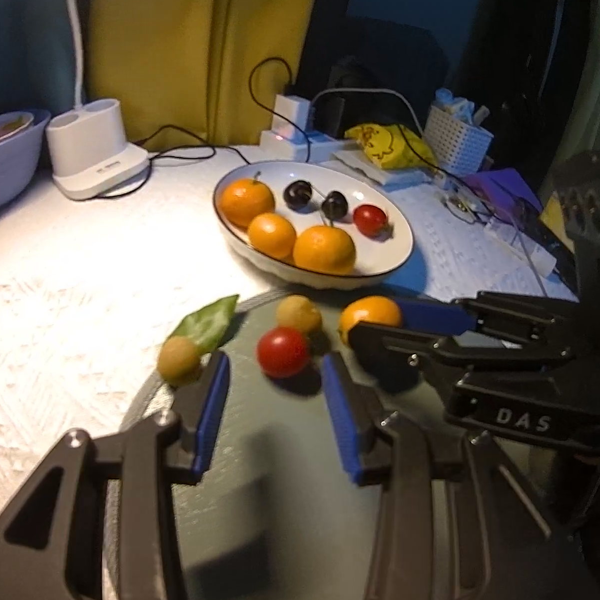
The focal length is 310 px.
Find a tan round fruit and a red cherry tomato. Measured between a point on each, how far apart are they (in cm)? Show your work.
Tan round fruit: pixel (296, 312), depth ≈ 17.1 cm
Red cherry tomato: pixel (282, 350), depth ≈ 15.2 cm
Gap in the image plane ≈ 2.0 cm
Depth gap = 17.1 - 15.2 = 1.9 cm
Straight-line distance = √(gap in the image plane² + depth gap²) = √(2.0² + 1.9²) = 2.8 cm
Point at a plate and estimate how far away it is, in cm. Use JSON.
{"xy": [379, 261], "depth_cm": 24.8}
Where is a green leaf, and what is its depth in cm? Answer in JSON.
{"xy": [205, 325], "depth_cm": 17.5}
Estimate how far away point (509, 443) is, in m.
0.144
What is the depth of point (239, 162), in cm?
36.0
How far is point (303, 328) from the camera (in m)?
0.168
